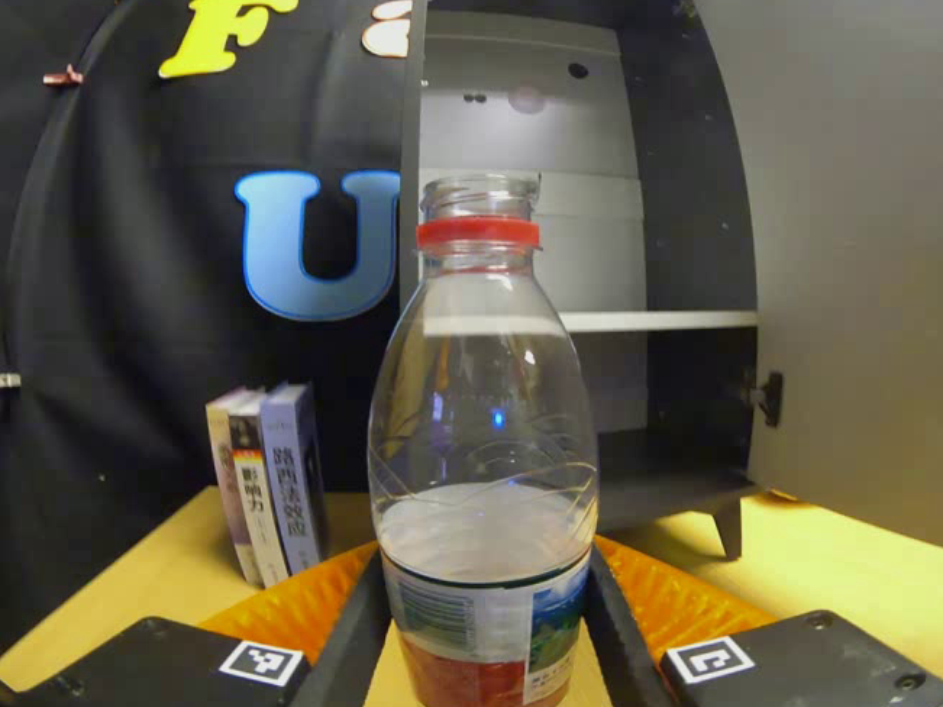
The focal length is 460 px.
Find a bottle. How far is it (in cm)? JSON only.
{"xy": [481, 429], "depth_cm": 9.7}
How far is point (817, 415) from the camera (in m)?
0.328
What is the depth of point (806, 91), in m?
0.305
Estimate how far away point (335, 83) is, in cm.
77.3
